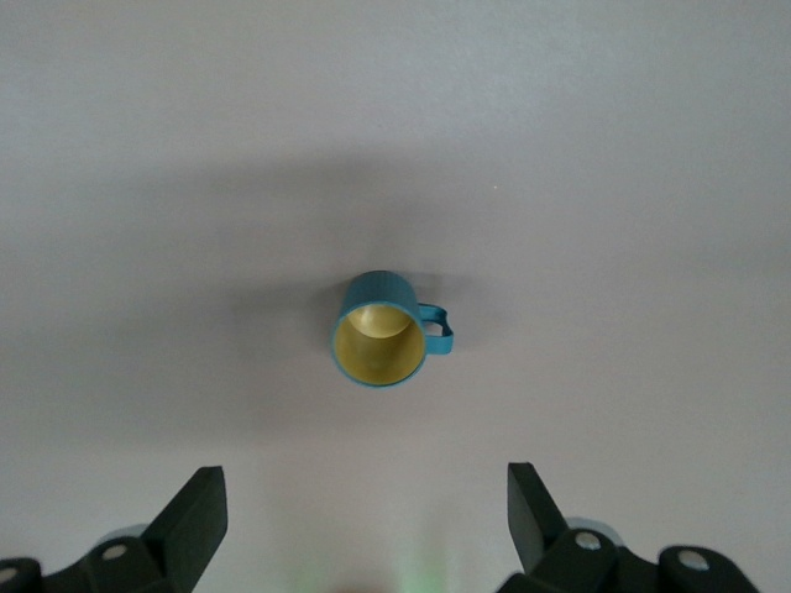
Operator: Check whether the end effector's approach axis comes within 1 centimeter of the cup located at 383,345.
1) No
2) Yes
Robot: 1
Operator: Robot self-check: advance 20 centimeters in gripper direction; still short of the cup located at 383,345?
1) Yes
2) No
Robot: 1
